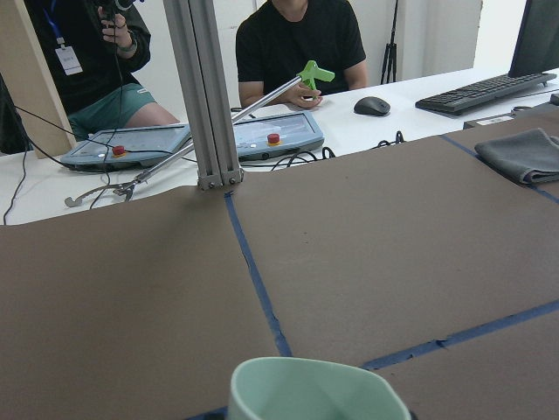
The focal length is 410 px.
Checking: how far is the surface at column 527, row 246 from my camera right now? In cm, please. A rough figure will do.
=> 45 cm
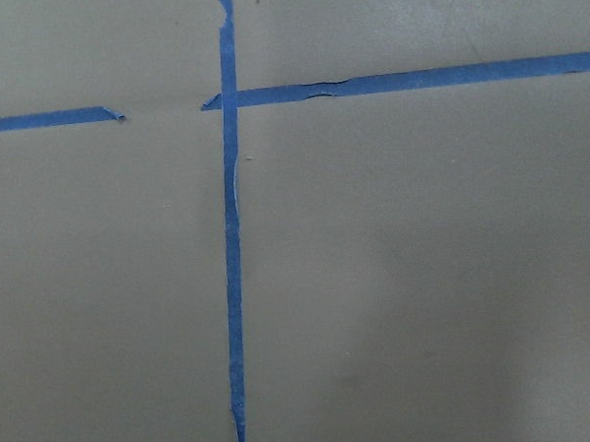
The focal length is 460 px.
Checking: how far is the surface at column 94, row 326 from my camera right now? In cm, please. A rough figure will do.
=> 31 cm
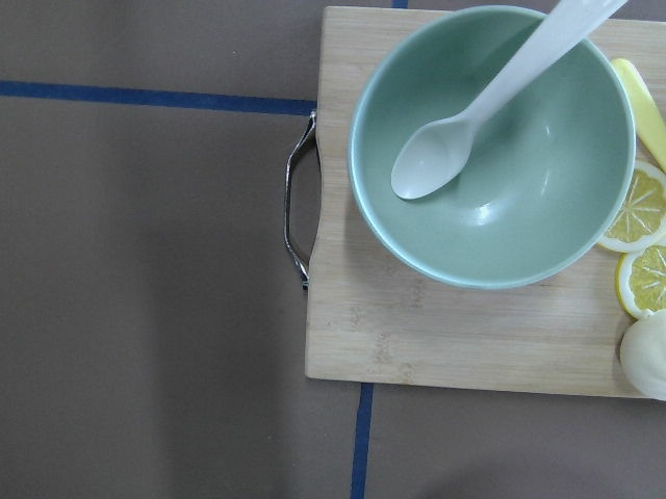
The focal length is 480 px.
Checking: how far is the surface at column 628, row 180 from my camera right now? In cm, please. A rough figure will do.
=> 23 cm
